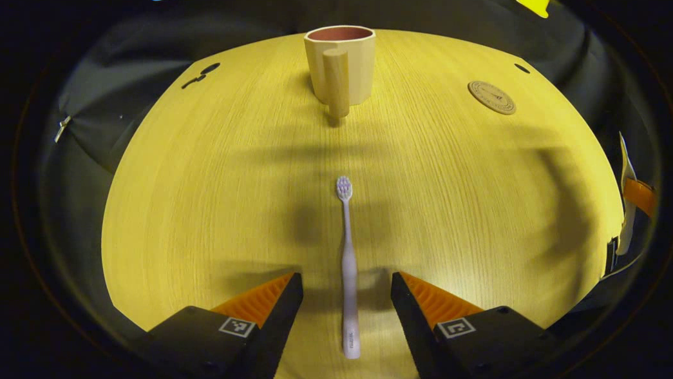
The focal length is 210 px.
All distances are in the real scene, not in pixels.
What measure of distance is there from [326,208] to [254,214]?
6.5cm

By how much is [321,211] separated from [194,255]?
0.14 m

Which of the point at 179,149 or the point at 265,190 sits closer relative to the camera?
the point at 265,190

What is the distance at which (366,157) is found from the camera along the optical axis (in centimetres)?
19.1

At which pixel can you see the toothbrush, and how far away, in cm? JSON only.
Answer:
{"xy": [346, 265], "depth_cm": 14.4}

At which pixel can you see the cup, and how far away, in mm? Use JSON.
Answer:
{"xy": [340, 65], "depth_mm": 140}

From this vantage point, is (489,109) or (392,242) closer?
(392,242)

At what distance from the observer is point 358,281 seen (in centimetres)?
14.2

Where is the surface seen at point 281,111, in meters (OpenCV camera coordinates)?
(-0.068, -0.108, 0.230)

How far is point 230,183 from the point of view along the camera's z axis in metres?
0.19

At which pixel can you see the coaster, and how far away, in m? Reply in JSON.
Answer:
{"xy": [491, 97], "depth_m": 0.229}

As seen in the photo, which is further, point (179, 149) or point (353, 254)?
point (179, 149)

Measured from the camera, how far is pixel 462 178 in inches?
6.88

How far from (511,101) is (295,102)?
0.36 metres

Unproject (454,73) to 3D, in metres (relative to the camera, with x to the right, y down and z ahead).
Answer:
(0.205, -0.232, 0.262)

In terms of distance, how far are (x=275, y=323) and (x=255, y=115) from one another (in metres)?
0.25

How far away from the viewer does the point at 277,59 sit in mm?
307

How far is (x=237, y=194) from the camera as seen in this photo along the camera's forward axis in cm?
18.1

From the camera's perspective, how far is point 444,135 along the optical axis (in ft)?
0.65

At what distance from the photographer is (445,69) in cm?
26.7
